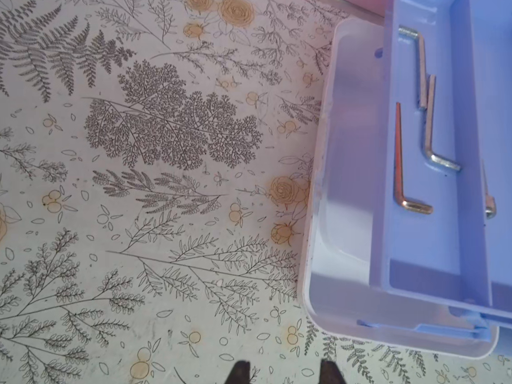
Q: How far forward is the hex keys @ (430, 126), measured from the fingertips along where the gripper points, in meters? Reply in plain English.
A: To be level with the hex keys @ (430, 126), the gripper must still advance 0.136 meters.
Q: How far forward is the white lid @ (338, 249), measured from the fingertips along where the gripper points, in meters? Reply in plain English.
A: To be level with the white lid @ (338, 249), the gripper must still advance 0.169 meters.
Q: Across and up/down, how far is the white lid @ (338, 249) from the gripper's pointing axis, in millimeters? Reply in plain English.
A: To line the gripper up with the white lid @ (338, 249) in its own frame, it should move 51 millimeters right and 72 millimeters down.
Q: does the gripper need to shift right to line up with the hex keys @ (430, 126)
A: yes
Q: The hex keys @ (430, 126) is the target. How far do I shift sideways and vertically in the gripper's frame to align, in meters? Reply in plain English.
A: Aligning the claw with the hex keys @ (430, 126) in the gripper's own frame takes 0.097 meters right and 0.042 meters up.
